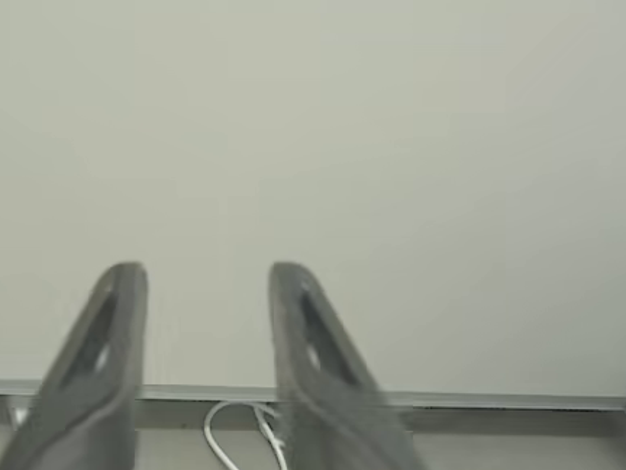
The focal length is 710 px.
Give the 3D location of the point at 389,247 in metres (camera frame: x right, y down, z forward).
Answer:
(0.078, 0.012, 0.757)

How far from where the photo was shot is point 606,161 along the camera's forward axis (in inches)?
29.78

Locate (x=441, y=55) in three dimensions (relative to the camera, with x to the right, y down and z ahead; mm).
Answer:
(118, -167, 675)

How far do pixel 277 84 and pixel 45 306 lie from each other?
0.333 m

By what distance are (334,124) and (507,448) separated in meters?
0.487

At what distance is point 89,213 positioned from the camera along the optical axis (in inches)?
26.79

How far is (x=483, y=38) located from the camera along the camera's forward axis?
67.5 cm

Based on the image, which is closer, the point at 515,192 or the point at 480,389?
the point at 515,192

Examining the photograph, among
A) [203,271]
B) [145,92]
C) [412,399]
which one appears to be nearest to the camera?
[145,92]

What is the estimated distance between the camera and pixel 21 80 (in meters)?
0.614

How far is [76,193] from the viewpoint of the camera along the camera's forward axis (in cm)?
66.9

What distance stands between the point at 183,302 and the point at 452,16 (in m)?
0.386

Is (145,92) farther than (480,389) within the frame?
No

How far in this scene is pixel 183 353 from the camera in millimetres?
771

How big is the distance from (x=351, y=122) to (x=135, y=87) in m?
0.207

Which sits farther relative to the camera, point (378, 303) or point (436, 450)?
point (436, 450)

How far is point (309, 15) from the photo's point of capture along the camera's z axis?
25.06 inches

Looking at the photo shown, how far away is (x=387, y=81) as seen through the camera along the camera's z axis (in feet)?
2.221

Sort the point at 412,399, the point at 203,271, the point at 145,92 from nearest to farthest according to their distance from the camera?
the point at 145,92 < the point at 203,271 < the point at 412,399

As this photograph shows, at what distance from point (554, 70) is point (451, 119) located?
10.5cm

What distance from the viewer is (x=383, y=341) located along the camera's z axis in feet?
2.653

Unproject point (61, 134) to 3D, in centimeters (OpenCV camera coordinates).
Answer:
(-23.5, -9.5, 64.1)

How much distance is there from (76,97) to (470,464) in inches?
24.28
